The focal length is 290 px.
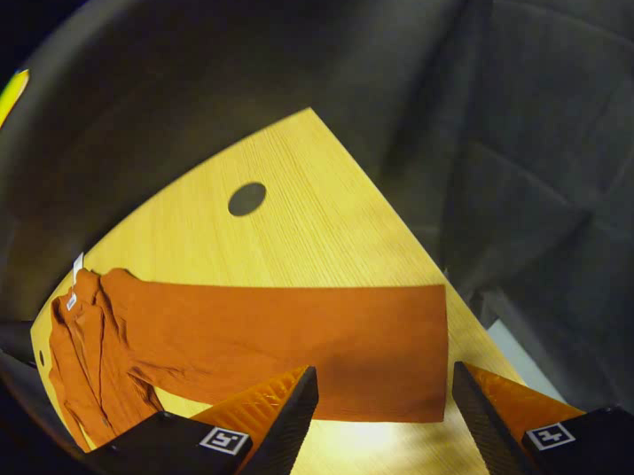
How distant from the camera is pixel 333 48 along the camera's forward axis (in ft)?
1.111

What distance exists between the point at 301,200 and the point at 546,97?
42.1cm

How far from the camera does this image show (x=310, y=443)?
185mm

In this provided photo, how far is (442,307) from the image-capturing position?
0.208 metres

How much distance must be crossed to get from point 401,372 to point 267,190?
0.892 ft

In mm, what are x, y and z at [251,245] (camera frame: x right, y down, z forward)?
(-73, 10, 311)

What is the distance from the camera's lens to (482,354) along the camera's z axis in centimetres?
17.8

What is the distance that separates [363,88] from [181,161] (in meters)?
0.332

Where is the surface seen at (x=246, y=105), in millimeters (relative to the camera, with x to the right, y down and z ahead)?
(-119, -226, 389)

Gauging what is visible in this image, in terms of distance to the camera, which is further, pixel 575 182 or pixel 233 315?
pixel 575 182

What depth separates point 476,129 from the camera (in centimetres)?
45.5

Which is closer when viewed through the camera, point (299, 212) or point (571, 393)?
point (299, 212)

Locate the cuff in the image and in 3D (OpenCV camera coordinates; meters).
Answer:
(414, 352), at (0.073, 0.103, 0.199)

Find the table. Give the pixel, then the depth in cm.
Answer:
(277,237), 30.5 cm

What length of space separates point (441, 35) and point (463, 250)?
59.3 cm

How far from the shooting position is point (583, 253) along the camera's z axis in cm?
37.9

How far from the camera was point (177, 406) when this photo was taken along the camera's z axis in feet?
0.787

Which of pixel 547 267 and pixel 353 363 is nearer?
pixel 353 363

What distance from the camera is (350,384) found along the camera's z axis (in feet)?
0.666
